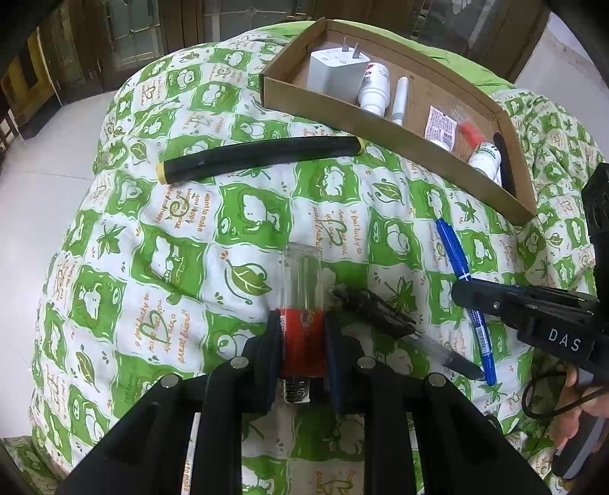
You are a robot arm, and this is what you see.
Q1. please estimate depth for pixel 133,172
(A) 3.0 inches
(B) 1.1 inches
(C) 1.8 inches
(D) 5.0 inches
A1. (D)

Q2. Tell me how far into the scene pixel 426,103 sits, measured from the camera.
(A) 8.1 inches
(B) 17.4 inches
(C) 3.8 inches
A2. (A)

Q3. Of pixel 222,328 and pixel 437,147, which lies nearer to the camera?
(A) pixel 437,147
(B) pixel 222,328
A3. (B)

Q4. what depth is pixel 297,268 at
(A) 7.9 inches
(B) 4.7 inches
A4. (B)

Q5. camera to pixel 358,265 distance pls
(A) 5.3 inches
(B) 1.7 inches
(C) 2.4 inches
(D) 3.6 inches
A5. (A)

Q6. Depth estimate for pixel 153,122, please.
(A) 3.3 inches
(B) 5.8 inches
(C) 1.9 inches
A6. (B)

